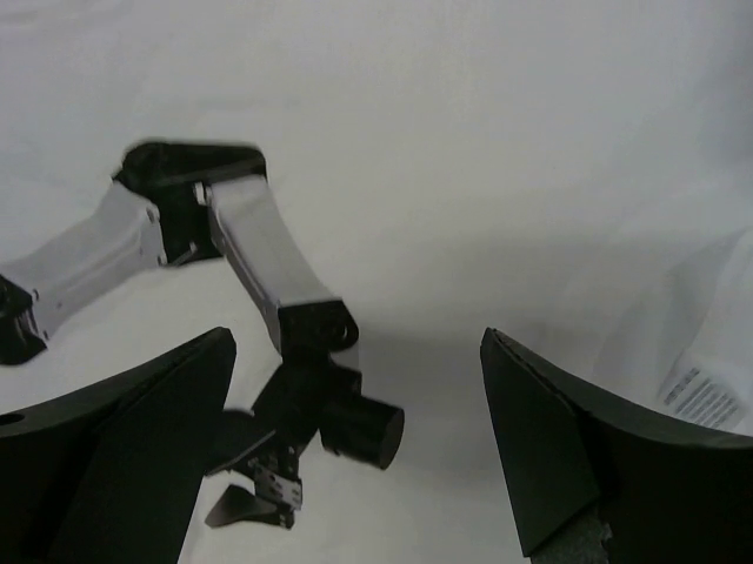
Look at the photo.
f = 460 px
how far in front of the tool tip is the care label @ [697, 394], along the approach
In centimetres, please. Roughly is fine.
1 centimetre
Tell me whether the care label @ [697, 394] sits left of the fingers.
nope
